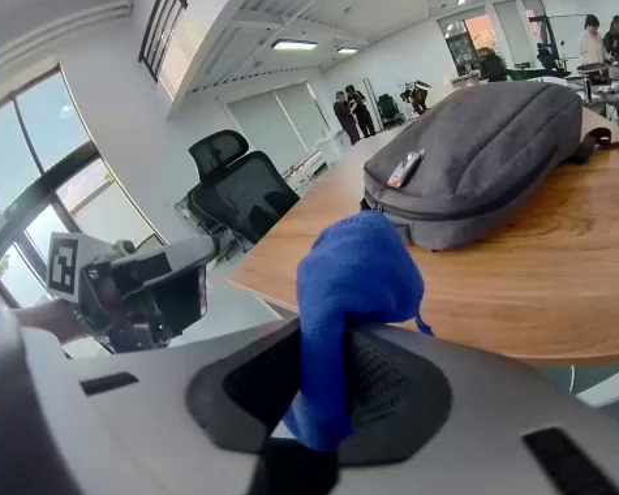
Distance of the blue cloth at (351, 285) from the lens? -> 99 millimeters.
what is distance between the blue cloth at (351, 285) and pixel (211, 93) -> 4563 millimeters.
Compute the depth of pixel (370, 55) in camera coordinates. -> 3644 millimeters.
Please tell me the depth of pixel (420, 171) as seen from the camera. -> 262 millimeters.
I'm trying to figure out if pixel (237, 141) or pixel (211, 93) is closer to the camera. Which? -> Pixel (237, 141).
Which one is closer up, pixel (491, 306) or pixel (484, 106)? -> Pixel (491, 306).
